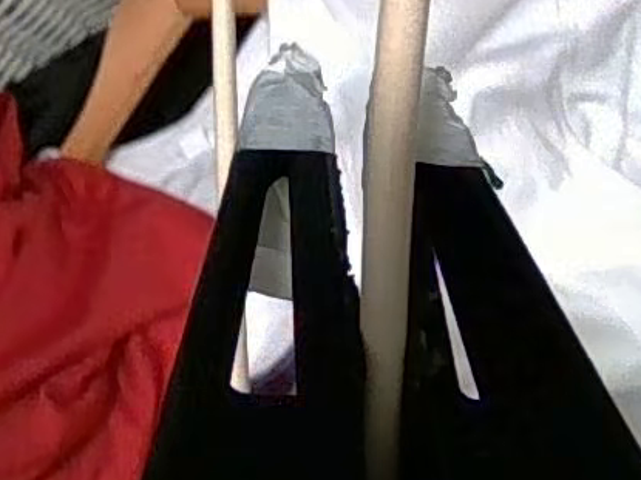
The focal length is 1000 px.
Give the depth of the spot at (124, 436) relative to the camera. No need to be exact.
approx. 44 centimeters
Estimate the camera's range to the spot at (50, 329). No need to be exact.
approx. 42 centimeters
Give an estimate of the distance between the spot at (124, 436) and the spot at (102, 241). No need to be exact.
approx. 8 centimeters
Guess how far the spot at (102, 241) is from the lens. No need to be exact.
approx. 44 centimeters
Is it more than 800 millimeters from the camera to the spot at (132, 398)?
no
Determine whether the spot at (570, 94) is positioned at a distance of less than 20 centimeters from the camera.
no
